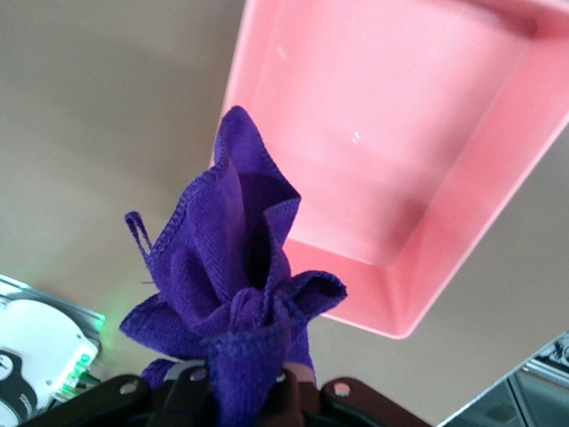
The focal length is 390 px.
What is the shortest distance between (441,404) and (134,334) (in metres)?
0.640

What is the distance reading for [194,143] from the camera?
0.437m

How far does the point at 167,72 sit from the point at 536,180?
0.405m

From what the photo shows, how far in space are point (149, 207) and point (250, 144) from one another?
0.345m

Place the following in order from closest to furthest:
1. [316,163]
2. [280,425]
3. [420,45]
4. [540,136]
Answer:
[280,425]
[540,136]
[420,45]
[316,163]

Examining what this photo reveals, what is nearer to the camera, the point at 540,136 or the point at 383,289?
the point at 540,136

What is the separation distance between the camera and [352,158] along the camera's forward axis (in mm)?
425

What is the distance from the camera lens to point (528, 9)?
0.300m

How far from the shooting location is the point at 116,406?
10.2 cm

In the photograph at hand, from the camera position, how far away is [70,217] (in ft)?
1.703

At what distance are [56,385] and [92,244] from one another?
0.236m

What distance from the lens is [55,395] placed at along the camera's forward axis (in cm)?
60.5

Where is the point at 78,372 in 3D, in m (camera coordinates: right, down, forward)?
(-0.357, 0.275, 0.667)

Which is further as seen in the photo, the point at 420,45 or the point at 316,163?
the point at 316,163

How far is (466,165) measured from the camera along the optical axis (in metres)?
0.398

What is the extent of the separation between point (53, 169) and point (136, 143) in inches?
4.95

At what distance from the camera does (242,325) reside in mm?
132

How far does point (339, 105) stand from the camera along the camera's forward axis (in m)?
0.395

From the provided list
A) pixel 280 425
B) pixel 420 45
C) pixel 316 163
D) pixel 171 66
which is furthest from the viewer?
pixel 316 163

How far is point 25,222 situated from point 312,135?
42.1 cm

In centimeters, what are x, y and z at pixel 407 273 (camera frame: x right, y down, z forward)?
(14.5, 7.0, 46.3)

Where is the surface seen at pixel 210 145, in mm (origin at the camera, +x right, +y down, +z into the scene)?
(-84, -77, 437)

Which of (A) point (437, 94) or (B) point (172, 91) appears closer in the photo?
(A) point (437, 94)
